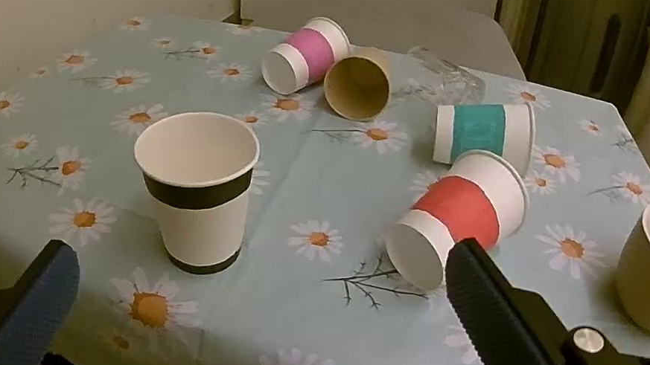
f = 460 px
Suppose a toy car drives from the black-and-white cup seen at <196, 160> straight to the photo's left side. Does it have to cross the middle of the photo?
No.
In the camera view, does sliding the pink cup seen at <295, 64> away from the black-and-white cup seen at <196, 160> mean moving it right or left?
Right.
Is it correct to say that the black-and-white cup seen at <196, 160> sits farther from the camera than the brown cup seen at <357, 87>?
No.
